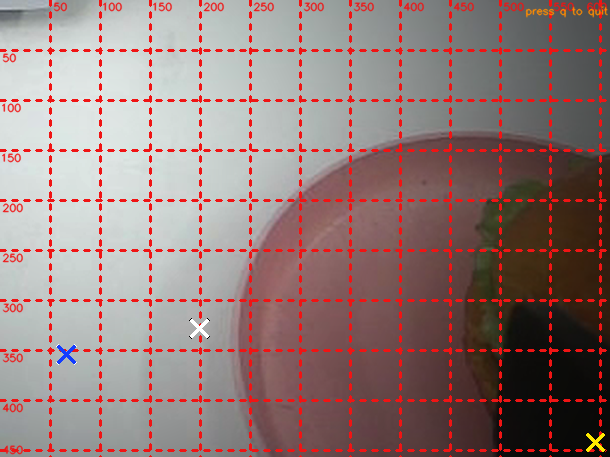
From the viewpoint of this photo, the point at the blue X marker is 40.4 centimeters away.
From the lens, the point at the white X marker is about 41.3 centimeters away.
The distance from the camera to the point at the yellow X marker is 10.4 centimeters.
